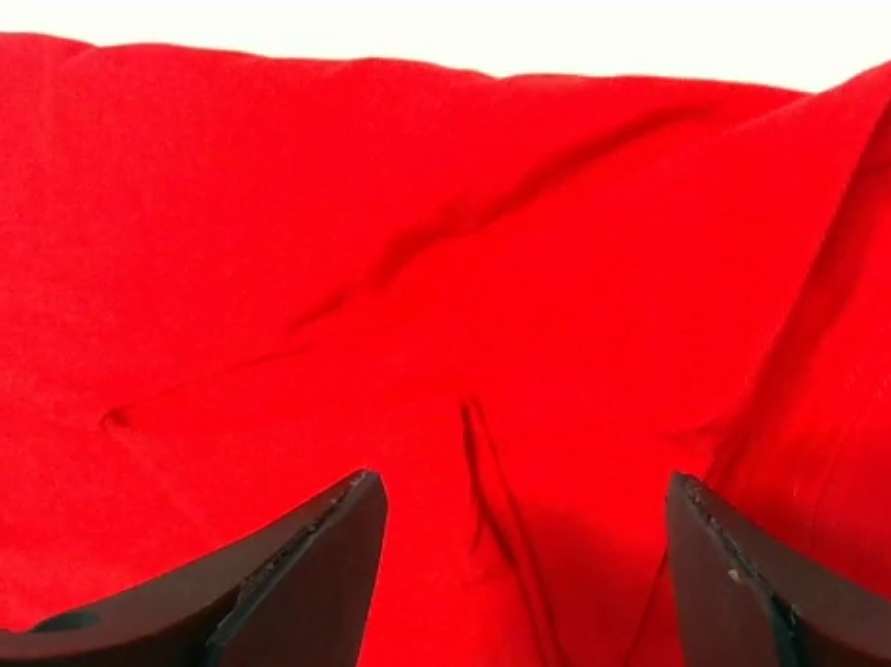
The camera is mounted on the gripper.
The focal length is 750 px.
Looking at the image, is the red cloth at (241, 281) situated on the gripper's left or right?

It's left for the red cloth.

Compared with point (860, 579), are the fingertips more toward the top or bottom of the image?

The fingertips are nearer the top of the image than point (860, 579).

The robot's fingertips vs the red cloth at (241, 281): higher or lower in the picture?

In the picture, the robot's fingertips appear lower than the red cloth at (241, 281).

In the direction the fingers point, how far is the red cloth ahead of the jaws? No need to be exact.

About 4 inches, forward only.

